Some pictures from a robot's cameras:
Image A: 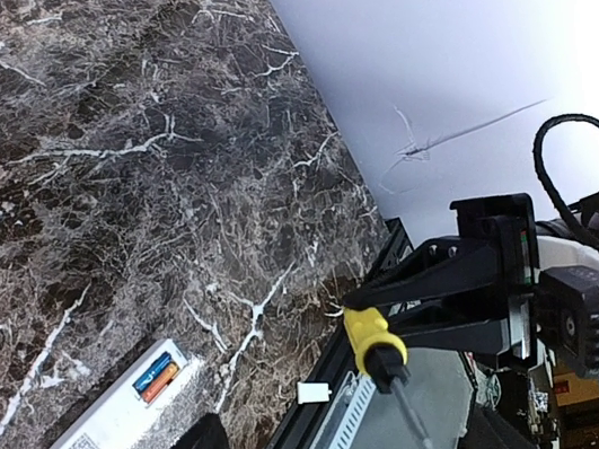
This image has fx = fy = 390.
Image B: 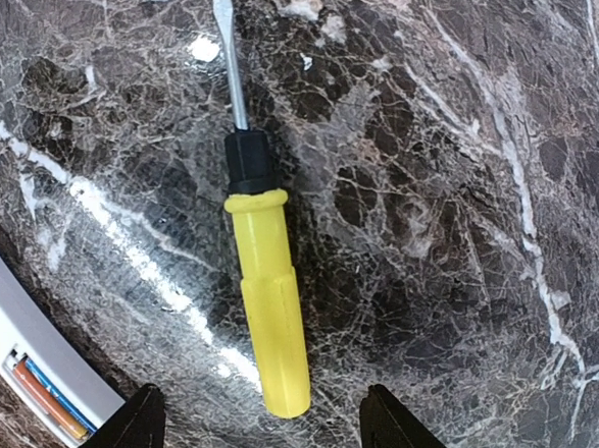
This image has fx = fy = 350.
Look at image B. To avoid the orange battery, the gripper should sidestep right.
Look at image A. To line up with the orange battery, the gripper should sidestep left.
